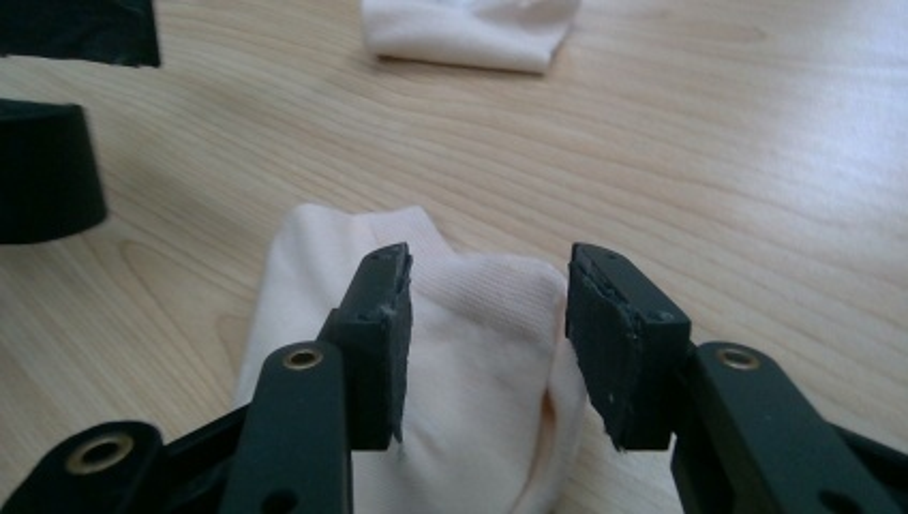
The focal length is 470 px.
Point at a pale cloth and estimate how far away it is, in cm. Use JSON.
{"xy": [502, 35], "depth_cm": 19.7}
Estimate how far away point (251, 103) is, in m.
0.21
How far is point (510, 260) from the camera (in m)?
0.13
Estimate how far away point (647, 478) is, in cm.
10.6
